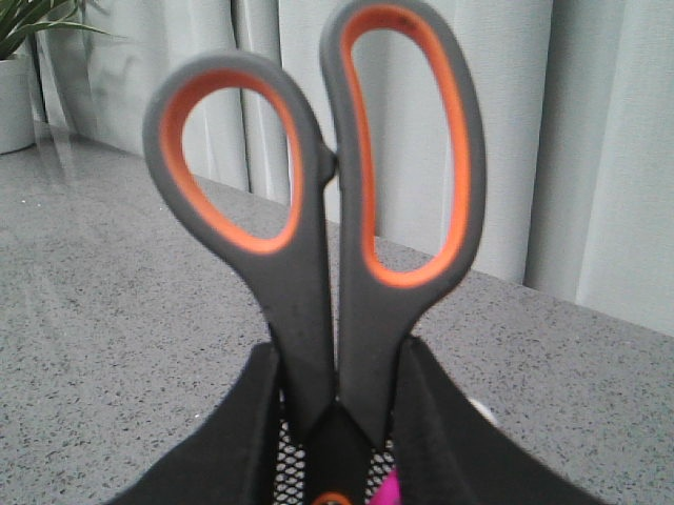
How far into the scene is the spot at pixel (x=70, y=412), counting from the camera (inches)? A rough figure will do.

11 in.

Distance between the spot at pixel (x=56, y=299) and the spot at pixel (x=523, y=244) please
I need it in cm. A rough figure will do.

36 cm.

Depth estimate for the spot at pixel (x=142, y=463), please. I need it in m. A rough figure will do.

0.25 m.

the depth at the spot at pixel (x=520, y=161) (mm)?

394 mm.

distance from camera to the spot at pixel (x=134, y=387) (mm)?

295 mm.

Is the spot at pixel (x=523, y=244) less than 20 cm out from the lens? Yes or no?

No.

